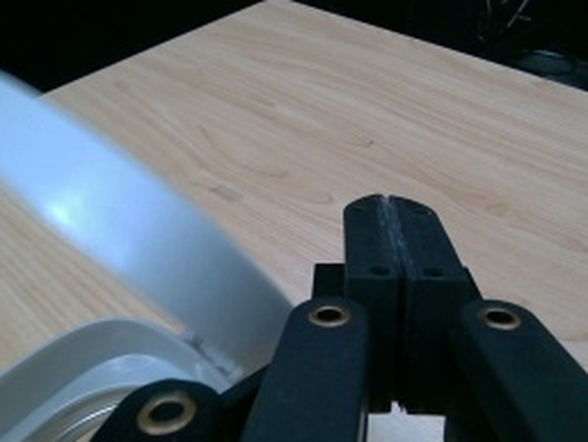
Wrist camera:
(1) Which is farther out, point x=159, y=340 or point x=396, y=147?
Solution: I'd go with point x=396, y=147.
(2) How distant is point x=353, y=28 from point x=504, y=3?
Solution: approx 153.6 cm
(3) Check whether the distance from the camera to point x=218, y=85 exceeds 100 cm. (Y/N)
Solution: N
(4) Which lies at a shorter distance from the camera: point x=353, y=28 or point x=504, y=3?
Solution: Point x=353, y=28, it seems.
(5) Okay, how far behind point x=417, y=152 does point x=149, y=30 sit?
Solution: It's 56.1 cm deeper.
